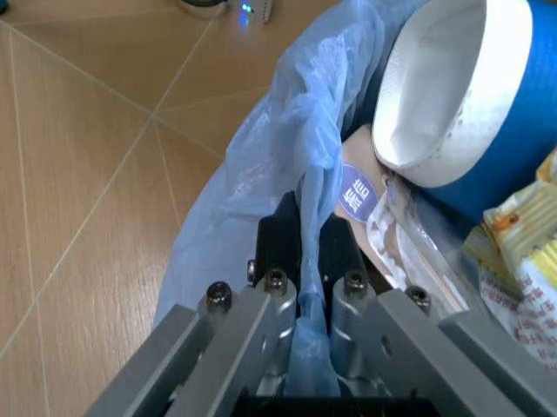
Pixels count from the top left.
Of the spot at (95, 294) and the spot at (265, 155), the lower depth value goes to the spot at (265, 155).
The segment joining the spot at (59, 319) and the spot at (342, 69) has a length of 30.6 centimeters.
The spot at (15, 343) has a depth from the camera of 25.7 centimeters.
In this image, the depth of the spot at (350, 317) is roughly 8.7 centimeters.
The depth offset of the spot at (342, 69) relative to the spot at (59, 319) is -14.6 centimeters.
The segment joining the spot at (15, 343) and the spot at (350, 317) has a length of 31.8 centimeters.
